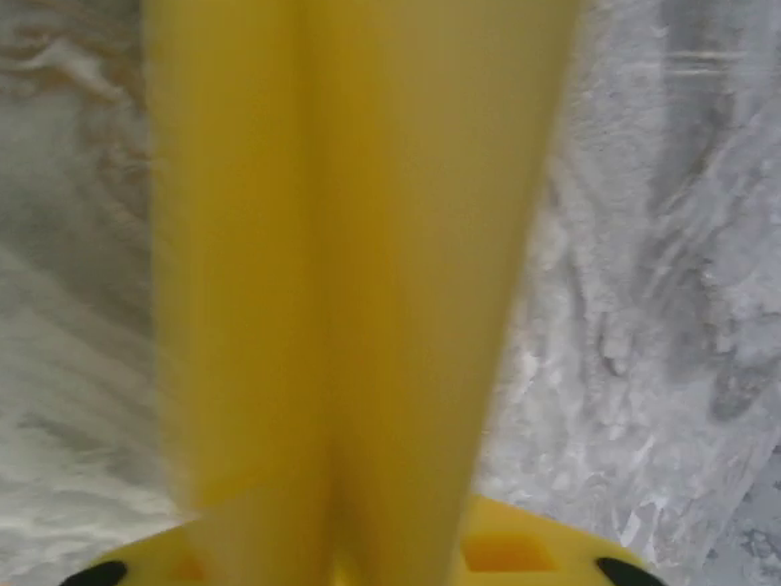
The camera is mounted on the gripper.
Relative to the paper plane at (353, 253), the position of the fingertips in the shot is lower.
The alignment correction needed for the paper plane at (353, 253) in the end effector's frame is 0.001 m left and 0.039 m up.
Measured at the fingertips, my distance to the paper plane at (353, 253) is 0.046 m.
